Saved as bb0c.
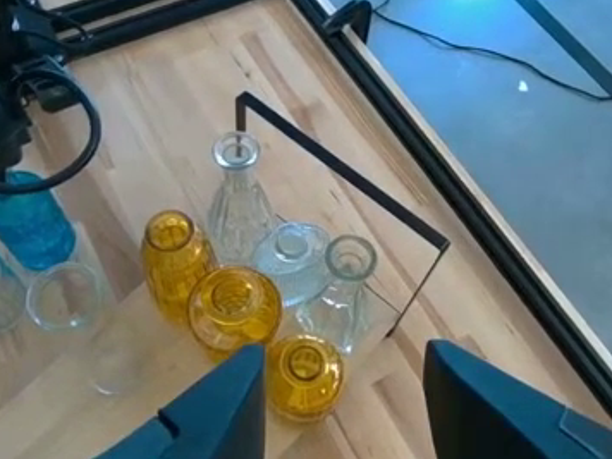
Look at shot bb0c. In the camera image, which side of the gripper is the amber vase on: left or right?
Left
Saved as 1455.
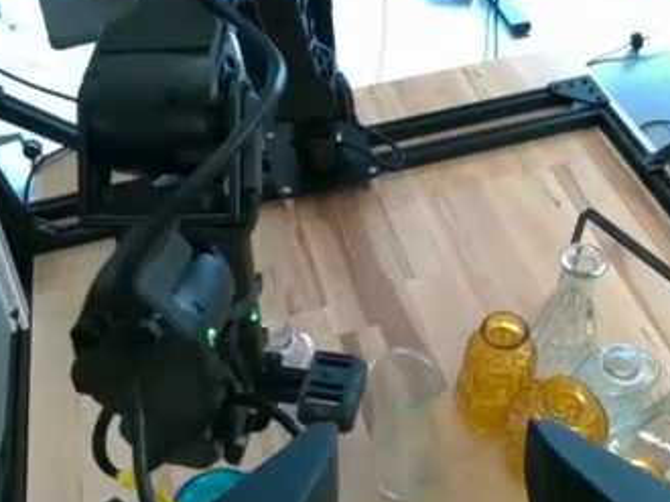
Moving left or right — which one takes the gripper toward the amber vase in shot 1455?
Right
